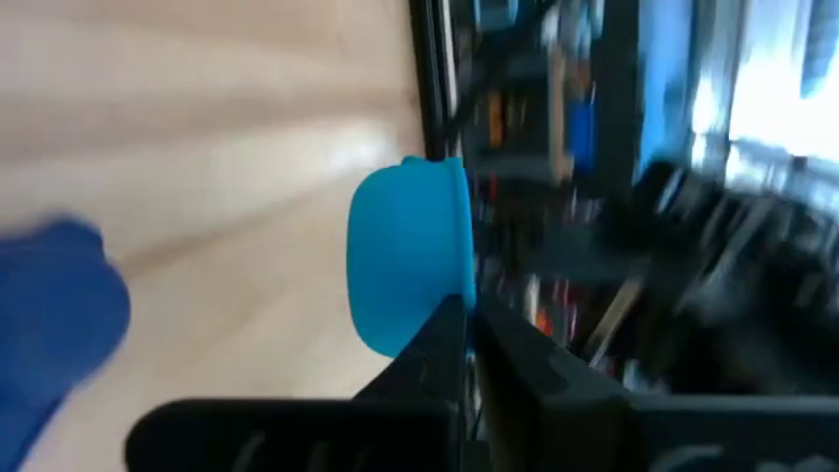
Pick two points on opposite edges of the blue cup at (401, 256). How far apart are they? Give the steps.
Real size: about 3.3 cm
Edges: (348, 259), (472, 253)
Size in pixels = sqrt((472 - 348)^2 + (259 - 253)^2) = 124 px
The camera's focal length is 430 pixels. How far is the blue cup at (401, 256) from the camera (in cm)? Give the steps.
Distance from the camera = focal length * real size / size in pixels = 430 * 3.3 / 124 = 11.4 cm
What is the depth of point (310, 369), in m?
0.281
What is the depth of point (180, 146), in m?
0.191
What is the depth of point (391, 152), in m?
0.427
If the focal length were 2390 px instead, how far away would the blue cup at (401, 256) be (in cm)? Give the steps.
Distance from the camera = focal length * real size / size in pixels = 2390 * 3.3 / 124 = 63.6 cm
